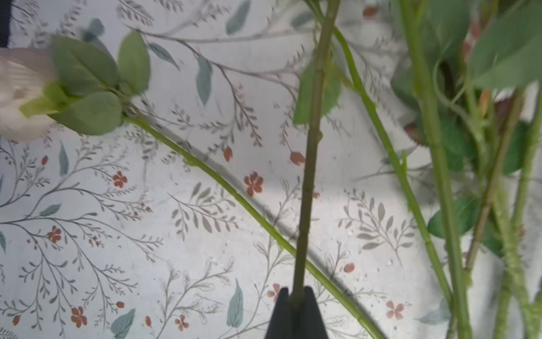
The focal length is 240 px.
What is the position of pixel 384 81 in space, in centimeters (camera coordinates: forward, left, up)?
(15.7, -7.9, 5.7)

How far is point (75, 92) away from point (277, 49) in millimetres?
173

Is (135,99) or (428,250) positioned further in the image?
(135,99)

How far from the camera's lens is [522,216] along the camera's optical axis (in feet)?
0.428

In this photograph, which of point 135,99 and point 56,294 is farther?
point 56,294

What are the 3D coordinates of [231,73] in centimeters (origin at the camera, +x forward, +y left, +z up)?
(19.4, 3.1, 7.3)

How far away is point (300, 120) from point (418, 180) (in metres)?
0.091

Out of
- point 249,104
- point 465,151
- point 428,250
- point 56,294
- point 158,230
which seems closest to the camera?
point 465,151

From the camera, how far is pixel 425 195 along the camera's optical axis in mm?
148

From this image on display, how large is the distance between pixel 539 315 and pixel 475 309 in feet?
0.102

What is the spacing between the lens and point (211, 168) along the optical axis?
19.9cm

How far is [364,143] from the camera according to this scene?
16.1 cm

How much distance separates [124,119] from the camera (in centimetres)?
22.0

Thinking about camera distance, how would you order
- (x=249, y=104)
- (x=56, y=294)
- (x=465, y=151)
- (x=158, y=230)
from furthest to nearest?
1. (x=56, y=294)
2. (x=158, y=230)
3. (x=249, y=104)
4. (x=465, y=151)

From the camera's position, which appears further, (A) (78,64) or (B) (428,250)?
(A) (78,64)

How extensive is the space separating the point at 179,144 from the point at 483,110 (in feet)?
0.691

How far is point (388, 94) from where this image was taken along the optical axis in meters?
0.156

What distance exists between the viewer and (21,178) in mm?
267

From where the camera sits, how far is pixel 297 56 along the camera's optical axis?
177mm

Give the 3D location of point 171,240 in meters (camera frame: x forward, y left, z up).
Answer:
(0.210, 0.082, -0.056)

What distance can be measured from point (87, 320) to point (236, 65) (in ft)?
0.833

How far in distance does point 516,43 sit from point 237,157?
17.0 centimetres

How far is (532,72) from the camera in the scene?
89 millimetres
